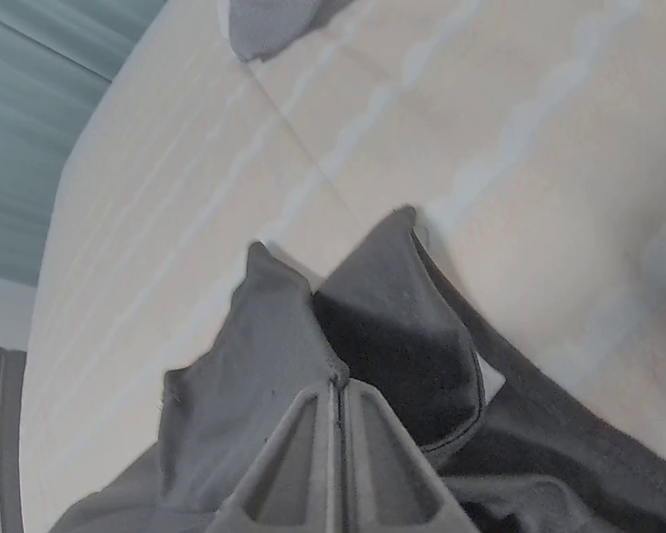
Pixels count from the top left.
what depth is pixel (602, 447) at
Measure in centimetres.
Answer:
9.1 cm
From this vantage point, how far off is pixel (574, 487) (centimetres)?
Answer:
8.9 cm
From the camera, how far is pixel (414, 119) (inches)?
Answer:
6.6 in
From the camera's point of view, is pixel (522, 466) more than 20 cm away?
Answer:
no
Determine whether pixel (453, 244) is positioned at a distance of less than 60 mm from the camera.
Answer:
no
